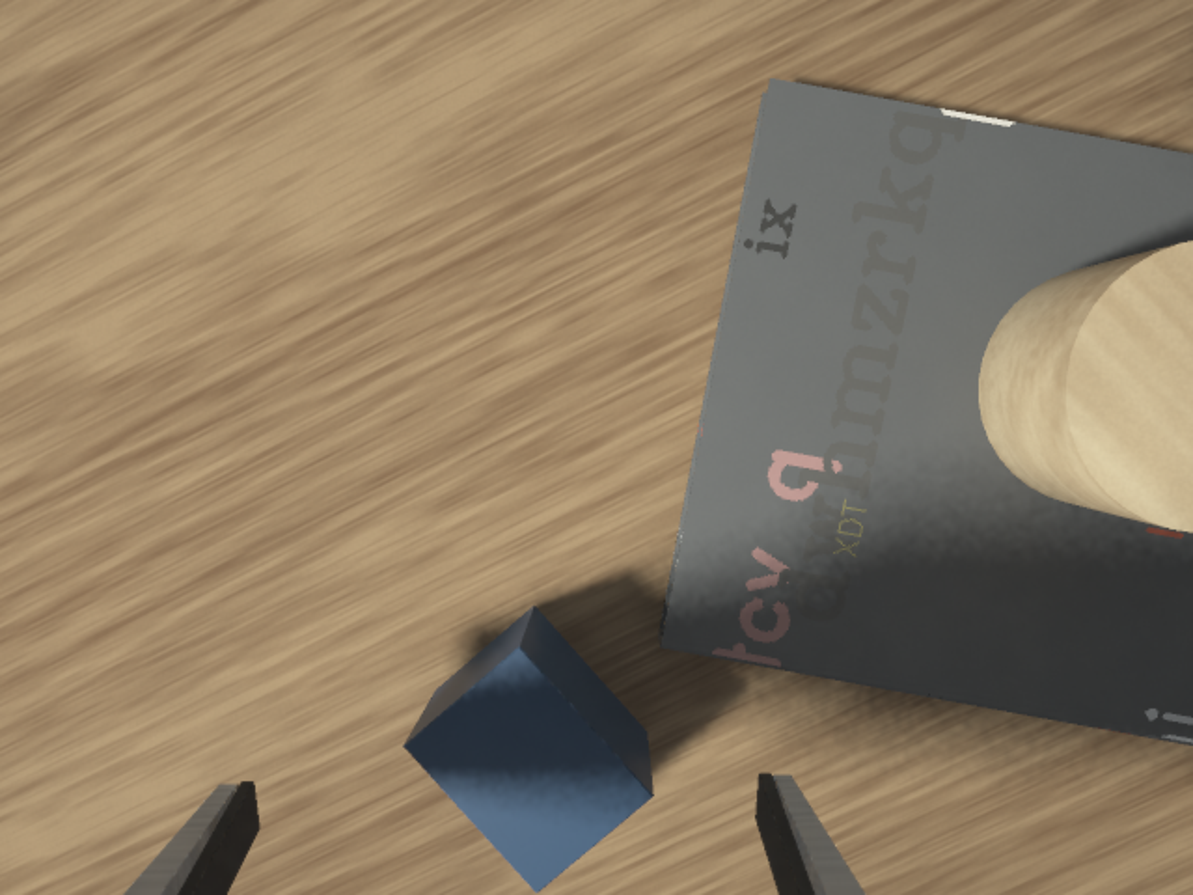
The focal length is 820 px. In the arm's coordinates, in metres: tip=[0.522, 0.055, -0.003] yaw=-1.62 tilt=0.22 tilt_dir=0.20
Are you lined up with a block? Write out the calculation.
Block: pixel (534, 750)
Going straight down, the gripper lands at: (517, 768)
Offset right in the picture ≈ 0.003 m
Offset up in the picture ≈ 0.004 m
Picture right, in the arm's axes = (cos(yaw), sin(yaw)) = (cos(-1.62), sin(-1.62)) = (-0.049, -0.999)
Picture up, in the arm's axes = (-sin(yaw), cos(yaw)) = (0.999, -0.049)
Move = offset right × picture right + offset up × picture up = 0.003 × (-0.049, -0.999) + 0.004 × (0.999, -0.049) = (0.004, -0.003) m
Goal = tip + move = (0.522, 0.055) + (0.004, -0.003) = (0.526, 0.052) m
Distance to move = √(0.004² + (-0.003)²) = 0.005 m
Lined up (within 0.02 m)? 0.005 < 0.02, so yes
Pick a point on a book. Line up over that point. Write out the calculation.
Book: pixel (886, 437)
Going straight down, the gripper lands at: (517, 768)
Offset right in the picture ≈ 0.074 m
Offset up in the picture ≈ 0.062 m
Picture right, in the arm's axes = (cos(yaw), sin(yaw)) = (cos(-1.62), sin(-1.62)) = (-0.049, -0.999)
Picture up, in the arm's axes = (-sin(yaw), cos(yaw)) = (0.999, -0.049)
Move = offset right × picture right + offset up × picture up = 0.074 × (-0.049, -0.999) + 0.062 × (0.999, -0.049) = (0.058, -0.077) m
Goal = tip + move = (0.522, 0.055) + (0.058, -0.077) = (0.580, -0.022) m
Distance to move = √(0.058² + (-0.077)²) = 0.096 m
Lined up to begin with (within 0.02 m)? 0.096 ≥ 0.02, so no
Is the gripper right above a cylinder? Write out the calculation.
Cylinder: pixel (1100, 388)
Going straight down, the gripper lands at: (517, 768)
Offset right in the picture ≈ 0.099 m
Offset up in the picture ≈ 0.072 m
Picture right, in the arm's axes = (cos(yaw), sin(yaw)) = (cos(-1.62), sin(-1.62)) = (-0.049, -0.999)
Picture up, in the arm's axes = (-sin(yaw), cos(yaw)) = (0.999, -0.049)
Move = offset right × picture right + offset up × picture up = 0.099 × (-0.049, -0.999) + 0.072 × (0.999, -0.049) = (0.067, -0.102) m
Goal = tip + move = (0.522, 0.055) + (0.067, -0.102) = (0.589, -0.047) m
Distance to move = √(0.067² + (-0.102)²) = 0.122 m
Lined up (within 0.02 m)? 0.122 ≥ 0.02, so no
